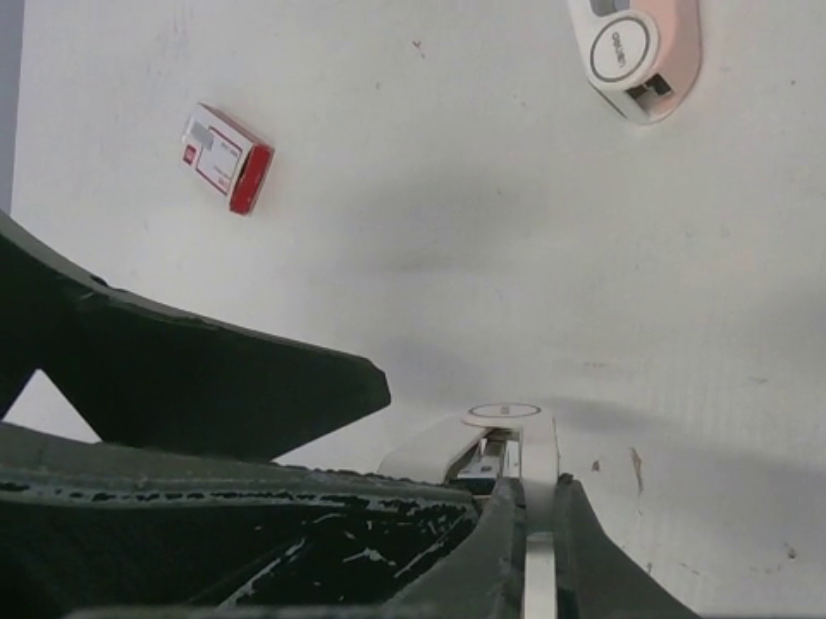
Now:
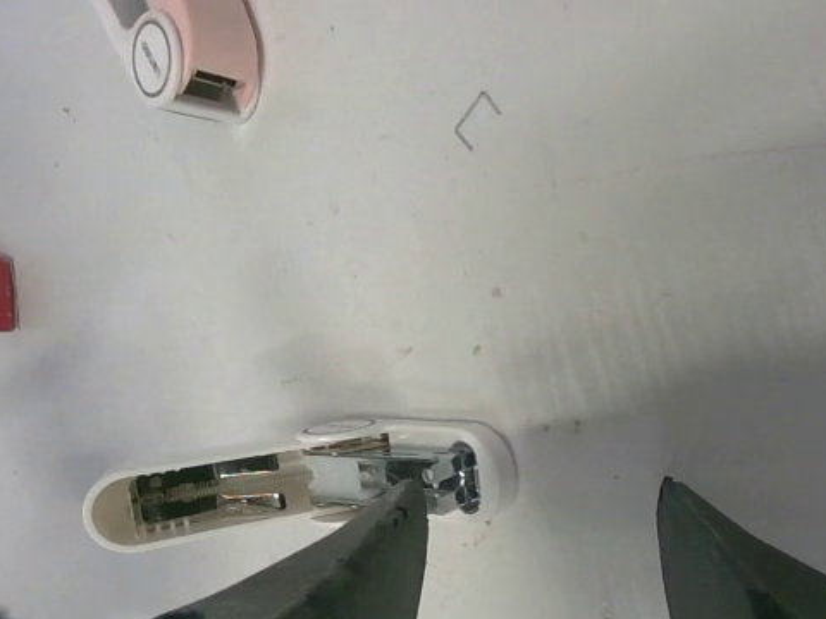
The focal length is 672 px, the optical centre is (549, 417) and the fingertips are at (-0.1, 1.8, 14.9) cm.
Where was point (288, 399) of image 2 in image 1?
[585, 382]
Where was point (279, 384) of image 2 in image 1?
[580, 364]
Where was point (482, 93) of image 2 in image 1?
out of view
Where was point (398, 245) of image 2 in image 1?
[789, 287]
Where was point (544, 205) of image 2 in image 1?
out of view
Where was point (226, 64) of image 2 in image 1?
[675, 76]
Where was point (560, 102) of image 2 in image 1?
out of view
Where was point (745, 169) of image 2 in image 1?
out of view
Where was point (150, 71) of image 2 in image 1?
[613, 59]
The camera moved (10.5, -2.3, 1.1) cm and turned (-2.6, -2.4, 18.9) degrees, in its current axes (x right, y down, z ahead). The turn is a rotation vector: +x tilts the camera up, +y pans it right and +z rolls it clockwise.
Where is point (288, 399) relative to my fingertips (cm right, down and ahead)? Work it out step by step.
In image 1: (585, 382)
Lens distortion: small
Corrected for the turn = (585, 382) rotated by (2.6, 2.4, -18.9) degrees = (595, 337)
Disparity in x = 595 - 288 = 307 px
Pixels from centre = 595 - 549 = 46 px
Depth = (focal length * move right - pixels from centre * move ahead) / disparity = (672 * 10.5 - 46 * 1.1) / 307 = (7056 - 50.6) / 307 = 7005.4 / 307 = 22.8 cm
Right of the camera = (x - centre x) * depth / focal length = (288 - 549) * 22.8 / 672 = -8.9 cm
Down from the camera = (y - centre y) * depth / focal length = (399 - 417) * 22.8 / 672 = -0.6 cm
Offset = (right, down, depth) - fingertips = (-8.9, -0.6, 22.8) - (-0.1, 1.8, 14.9) = (-8.8, -2.4, 7.9) cm
Between the fingers? no
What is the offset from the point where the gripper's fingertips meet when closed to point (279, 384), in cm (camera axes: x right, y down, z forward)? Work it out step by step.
In image 1: (580, 364)
Lens distortion: small
Corrected for the turn = (580, 364) rotated by (2.6, 2.4, -18.9) degrees = (584, 322)
Disparity in x = 584 - 279 = 305 px
Pixels from centre = 584 - 549 = 35 px
Depth = (focal length * move right - pixels from centre * move ahead) / disparity = (672 * 10.5 - 35 * 1.1) / 305 = (7056 - 38.5) / 305 = 7017.5 / 305 = 23.0 cm
Right of the camera = (x - centre x) * depth / focal length = (279 - 549) * 23.0 / 672 = -9.2 cm
Down from the camera = (y - centre y) * depth / focal length = (384 - 417) * 23.0 / 672 = -1.1 cm
Offset = (right, down, depth) - fingertips = (-9.2, -1.1, 23.0) - (-0.1, 1.8, 14.9) = (-9.1, -2.9, 8.1) cm
Between the fingers? no
